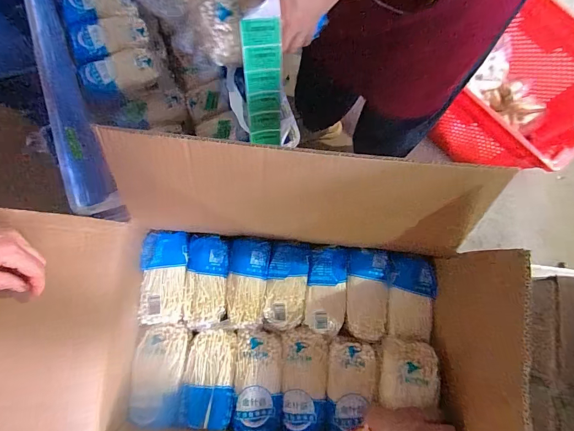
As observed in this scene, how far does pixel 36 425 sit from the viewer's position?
0.435 metres

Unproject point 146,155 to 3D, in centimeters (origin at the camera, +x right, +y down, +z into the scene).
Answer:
(-16.5, -7.1, 40.9)

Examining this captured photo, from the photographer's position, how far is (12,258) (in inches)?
14.73

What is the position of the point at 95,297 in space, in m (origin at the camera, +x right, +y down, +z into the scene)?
(-0.266, 0.114, 0.481)

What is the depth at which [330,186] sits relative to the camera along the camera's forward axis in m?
0.436

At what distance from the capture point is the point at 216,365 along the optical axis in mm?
565

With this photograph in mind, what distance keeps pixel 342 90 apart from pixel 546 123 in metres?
0.821

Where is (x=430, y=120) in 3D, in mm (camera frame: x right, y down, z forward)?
(341, -225, 824)

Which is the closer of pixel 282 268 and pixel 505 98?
pixel 282 268

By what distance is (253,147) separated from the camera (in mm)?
392

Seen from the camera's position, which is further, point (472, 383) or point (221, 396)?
point (221, 396)

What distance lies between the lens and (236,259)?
0.580 m

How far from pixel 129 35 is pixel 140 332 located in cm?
59.9

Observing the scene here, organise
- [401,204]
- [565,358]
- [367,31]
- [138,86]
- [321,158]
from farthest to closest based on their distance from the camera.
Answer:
[138,86], [367,31], [565,358], [401,204], [321,158]

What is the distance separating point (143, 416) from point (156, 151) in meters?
0.410

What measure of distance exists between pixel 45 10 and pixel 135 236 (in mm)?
546

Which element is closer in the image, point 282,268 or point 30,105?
point 282,268

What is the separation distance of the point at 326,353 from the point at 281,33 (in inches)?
19.17

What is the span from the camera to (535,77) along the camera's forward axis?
3.675 ft

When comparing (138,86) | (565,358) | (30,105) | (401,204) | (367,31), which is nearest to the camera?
(401,204)

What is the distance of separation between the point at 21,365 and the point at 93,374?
0.273 ft

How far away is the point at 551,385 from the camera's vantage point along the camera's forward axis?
0.486 metres

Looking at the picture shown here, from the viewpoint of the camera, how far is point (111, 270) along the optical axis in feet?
1.632
